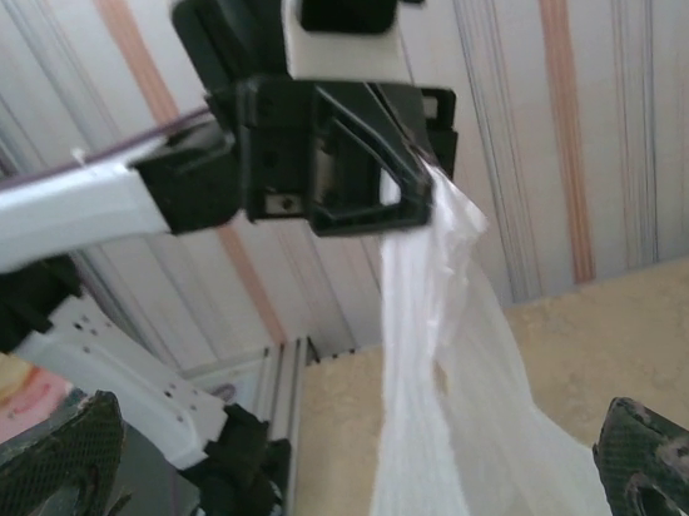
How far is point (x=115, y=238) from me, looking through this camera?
36.3 cm

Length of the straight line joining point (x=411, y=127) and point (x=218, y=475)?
44.3 cm

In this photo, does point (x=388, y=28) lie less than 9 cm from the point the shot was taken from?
Nope

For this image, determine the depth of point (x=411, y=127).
18.1 cm

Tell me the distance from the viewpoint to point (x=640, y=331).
62.6 cm

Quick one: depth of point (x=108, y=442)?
9.0 cm

